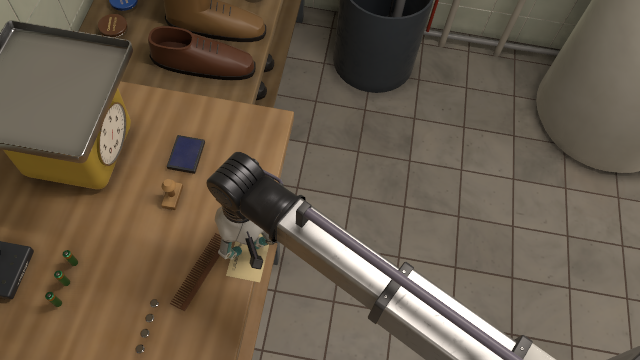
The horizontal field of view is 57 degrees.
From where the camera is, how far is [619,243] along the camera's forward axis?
2.126m

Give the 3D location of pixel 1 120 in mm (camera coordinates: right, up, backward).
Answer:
(-553, 103, -1016)

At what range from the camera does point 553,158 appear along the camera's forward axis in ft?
7.500

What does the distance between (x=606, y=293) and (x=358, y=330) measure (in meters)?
0.881

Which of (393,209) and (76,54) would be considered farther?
(393,209)

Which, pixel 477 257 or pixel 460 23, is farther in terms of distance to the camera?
pixel 460 23

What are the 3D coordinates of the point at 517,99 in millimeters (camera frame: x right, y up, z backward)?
(815, 332, -2415)

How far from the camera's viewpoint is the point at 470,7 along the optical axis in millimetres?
2445

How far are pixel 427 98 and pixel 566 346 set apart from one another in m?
1.063

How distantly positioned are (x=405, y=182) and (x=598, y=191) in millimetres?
740

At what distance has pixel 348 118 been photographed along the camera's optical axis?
7.613ft

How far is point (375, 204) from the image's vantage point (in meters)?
2.144

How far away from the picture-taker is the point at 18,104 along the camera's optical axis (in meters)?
1.034

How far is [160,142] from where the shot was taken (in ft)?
4.080

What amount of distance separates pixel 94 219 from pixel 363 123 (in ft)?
4.429

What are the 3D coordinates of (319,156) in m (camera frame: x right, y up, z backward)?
(-0.002, 0.090, -2.229)

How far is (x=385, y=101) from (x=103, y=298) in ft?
5.085

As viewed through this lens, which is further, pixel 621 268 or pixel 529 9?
pixel 529 9

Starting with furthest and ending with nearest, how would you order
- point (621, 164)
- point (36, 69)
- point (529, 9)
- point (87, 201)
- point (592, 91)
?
point (529, 9)
point (621, 164)
point (592, 91)
point (87, 201)
point (36, 69)

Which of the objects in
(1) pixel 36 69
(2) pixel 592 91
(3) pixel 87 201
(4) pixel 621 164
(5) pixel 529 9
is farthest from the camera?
(5) pixel 529 9

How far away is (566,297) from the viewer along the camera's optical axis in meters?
2.015

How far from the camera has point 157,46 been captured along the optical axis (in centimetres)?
141.9

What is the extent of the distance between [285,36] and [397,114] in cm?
53.7
